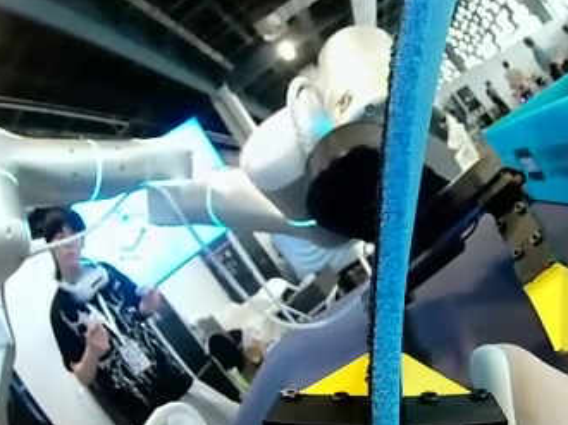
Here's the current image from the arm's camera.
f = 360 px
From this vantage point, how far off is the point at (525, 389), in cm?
7.8 cm.
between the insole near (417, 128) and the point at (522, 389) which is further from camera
The point at (522, 389).
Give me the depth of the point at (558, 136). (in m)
0.313 m.
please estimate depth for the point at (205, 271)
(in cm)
465.9 cm.
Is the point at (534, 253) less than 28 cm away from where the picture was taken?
Yep.
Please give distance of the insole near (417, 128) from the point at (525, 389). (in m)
0.084 m.
